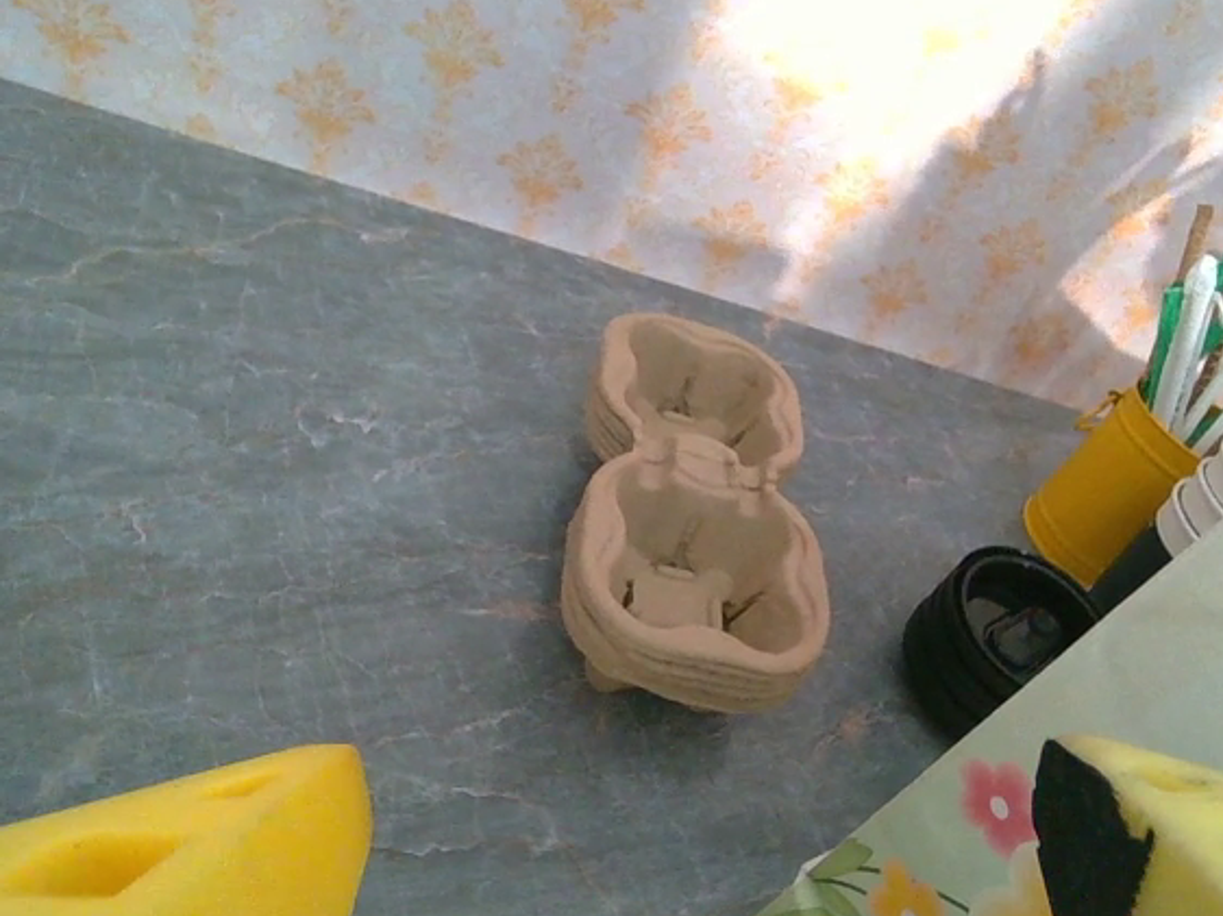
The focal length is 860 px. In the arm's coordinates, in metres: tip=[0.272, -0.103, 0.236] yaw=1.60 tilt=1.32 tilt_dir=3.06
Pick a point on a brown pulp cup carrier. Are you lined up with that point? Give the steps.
Brown pulp cup carrier: pixel (693, 584)
Going straight down, the gripper lands: below the picture
Offset right in the picture ≈ 0.080 m
Offset up in the picture ≈ 0.207 m
Picture right, in the arm's axes = (cos(yaw), sin(yaw)) = (cos(1.60), sin(1.60)) = (-0.029, 1.000)
Picture up, in the arm's axes = (-sin(yaw), cos(yaw)) = (-1.000, -0.029)
Move = offset right × picture right + offset up × picture up = 0.080 × (-0.029, 1.000) + 0.207 × (-1.000, -0.029) = (-0.209, 0.074) m
Target = tip + move = (0.272, -0.103) + (-0.209, 0.074) = (0.063, -0.029) m
Length of the move = √((-0.209)² + 0.074²) = 0.222 m
Lined up (within 0.02 m)? 0.222 ≥ 0.02, so no
